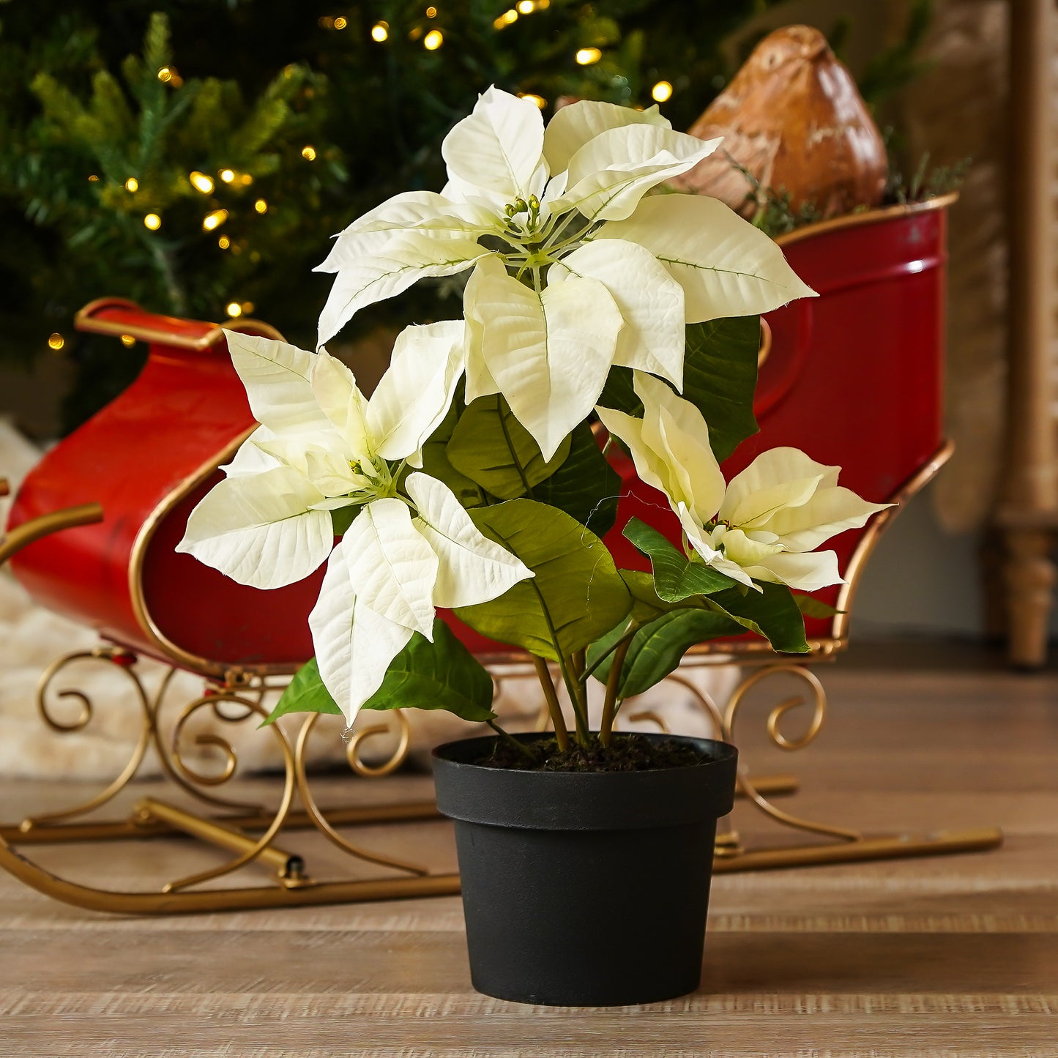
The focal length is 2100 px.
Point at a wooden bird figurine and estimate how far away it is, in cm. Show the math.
Position in the image: (793, 131)
Edges: (708, 108), (886, 159)
Apparent size = sqrt((886 - 708)^2 + (159 - 108)^2) = 185 px
Physical size: about 10.6 cm
Distance = focal length * physical size / apparent size = 2100 * 10.6 / 185 = 120.3 cm
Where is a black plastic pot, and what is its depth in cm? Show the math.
Position in the image: (584, 874)
Edges: (459, 861), (706, 887)
Apparent size = sqrt((706 - 459)^2 + (887 - 861)^2) = 248 px
Physical size: about 11.0 cm
Distance = focal length * physical size / apparent size = 2100 * 11.0 / 248 = 93.1 cm
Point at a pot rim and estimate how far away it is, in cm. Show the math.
Position in the image: (583, 791)
Edges: (437, 791), (734, 791)
Apparent size = 734 - 437 = 297 px
Physical size: about 12.9 cm
Distance = focal length * physical size / apparent size = 2100 * 12.9 / 297 = 91.2 cm
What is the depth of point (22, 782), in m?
1.523
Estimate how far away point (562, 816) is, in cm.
91.0
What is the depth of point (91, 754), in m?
1.523
